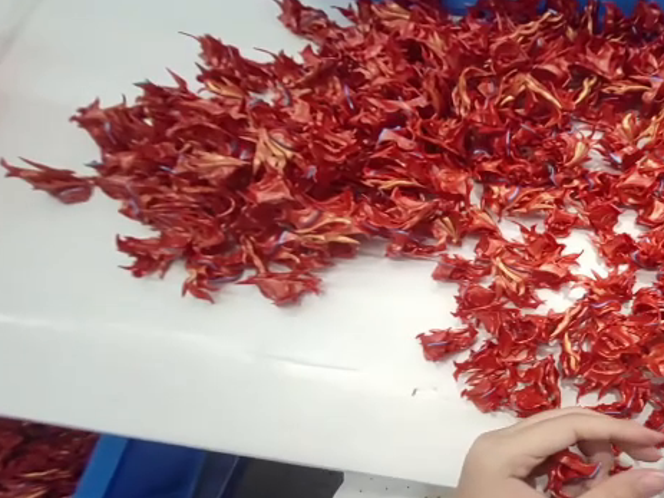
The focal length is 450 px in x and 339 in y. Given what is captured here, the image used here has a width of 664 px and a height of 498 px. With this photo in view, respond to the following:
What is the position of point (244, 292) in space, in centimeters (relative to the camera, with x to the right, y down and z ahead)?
(-5.2, 3.9, 35.4)

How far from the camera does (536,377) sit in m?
0.23

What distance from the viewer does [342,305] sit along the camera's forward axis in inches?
12.67

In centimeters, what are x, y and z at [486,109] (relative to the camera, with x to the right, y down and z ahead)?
(8.9, -11.6, 30.3)

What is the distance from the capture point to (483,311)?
10.13 inches

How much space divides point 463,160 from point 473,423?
0.23 metres

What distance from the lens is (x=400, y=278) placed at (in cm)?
31.6

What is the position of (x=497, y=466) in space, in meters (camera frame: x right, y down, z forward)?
(0.053, 0.112, 0.159)

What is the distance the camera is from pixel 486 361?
250mm

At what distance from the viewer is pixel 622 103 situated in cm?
30.1

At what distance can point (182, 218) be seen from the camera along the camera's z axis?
35.4cm

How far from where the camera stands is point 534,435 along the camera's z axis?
0.16 metres

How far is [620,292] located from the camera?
0.771ft

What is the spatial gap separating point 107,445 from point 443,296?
320 millimetres
